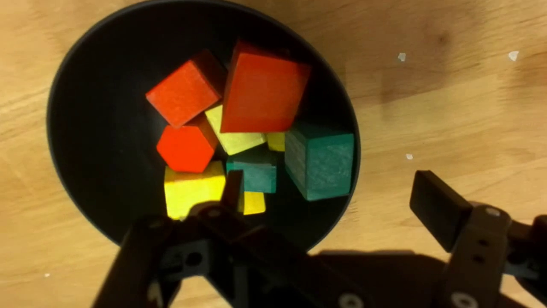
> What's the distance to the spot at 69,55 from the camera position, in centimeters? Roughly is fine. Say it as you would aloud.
Fifteen centimetres
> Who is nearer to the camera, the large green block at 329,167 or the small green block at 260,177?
The large green block
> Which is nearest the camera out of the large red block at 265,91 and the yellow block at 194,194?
The large red block
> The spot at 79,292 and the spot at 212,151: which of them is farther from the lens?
The spot at 79,292
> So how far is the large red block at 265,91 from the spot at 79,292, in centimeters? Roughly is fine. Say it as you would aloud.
Thirty-one centimetres
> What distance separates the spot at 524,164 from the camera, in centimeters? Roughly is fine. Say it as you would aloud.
Twenty-four centimetres
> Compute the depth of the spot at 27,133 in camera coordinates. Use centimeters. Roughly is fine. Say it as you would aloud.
Twenty-four centimetres
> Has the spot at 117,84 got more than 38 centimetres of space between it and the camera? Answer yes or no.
No
